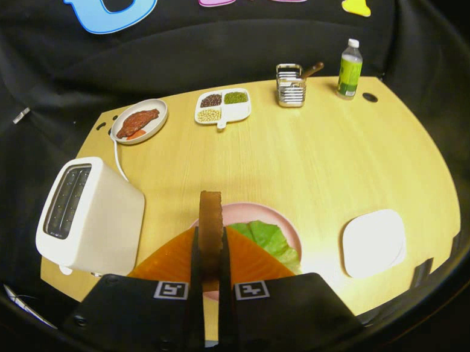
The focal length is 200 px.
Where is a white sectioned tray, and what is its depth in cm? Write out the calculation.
Pixel: (234, 111)
Endpoints: (194, 112), (251, 105)
Span in pixels = √((251 - 194)² + (112 - 105)²) = 57 px
True span ≈ 16.3 cm
Depth = focal length · true span / span in pixels = 200 · 16.3 / 57 = 57.2 cm
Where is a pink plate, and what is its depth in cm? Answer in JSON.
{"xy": [245, 211], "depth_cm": 32.7}
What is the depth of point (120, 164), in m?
0.498
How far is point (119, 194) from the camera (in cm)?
30.4
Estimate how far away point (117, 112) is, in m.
0.717
